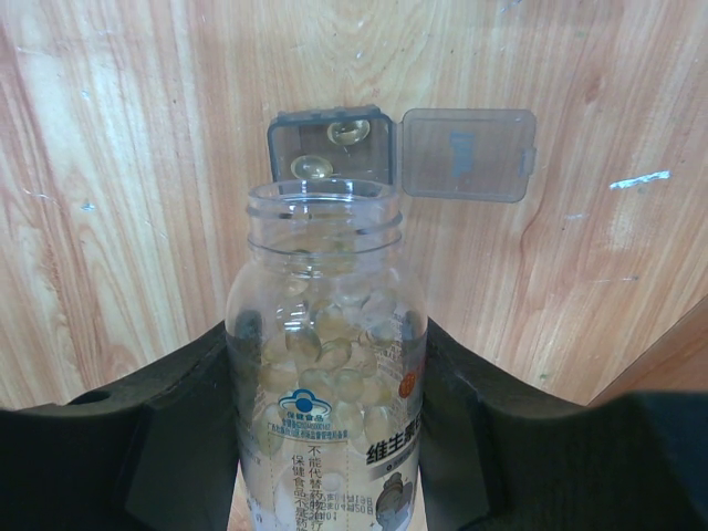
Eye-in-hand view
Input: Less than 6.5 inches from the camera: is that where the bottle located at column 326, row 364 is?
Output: yes
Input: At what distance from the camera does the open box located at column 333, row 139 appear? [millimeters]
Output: 145 millimeters
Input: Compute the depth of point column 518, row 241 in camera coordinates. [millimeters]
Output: 184 millimeters
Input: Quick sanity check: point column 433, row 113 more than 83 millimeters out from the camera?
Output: yes
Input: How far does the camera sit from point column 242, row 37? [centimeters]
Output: 13.4 centimeters
